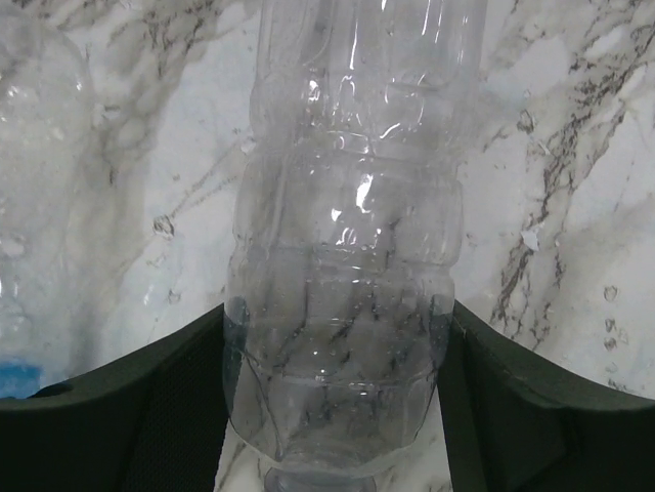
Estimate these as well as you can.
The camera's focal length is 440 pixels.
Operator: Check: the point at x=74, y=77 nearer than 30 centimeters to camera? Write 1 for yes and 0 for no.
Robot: 1
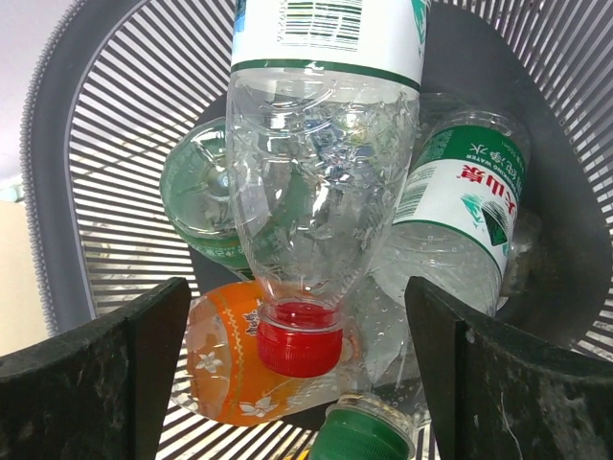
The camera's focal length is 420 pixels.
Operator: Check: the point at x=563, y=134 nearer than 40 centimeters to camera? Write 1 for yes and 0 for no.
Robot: 1
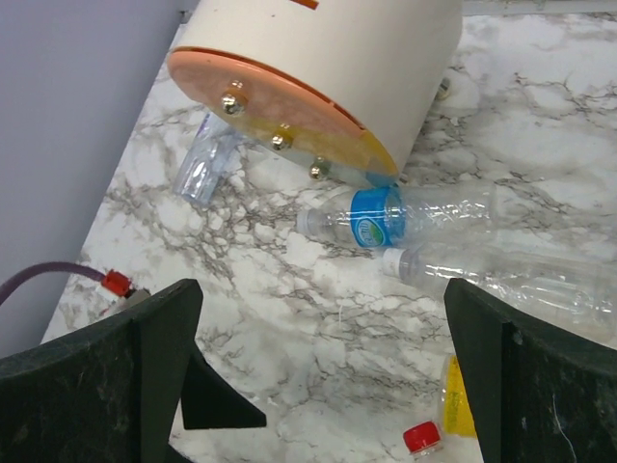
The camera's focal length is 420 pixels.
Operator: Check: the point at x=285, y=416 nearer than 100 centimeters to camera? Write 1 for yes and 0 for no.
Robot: 1
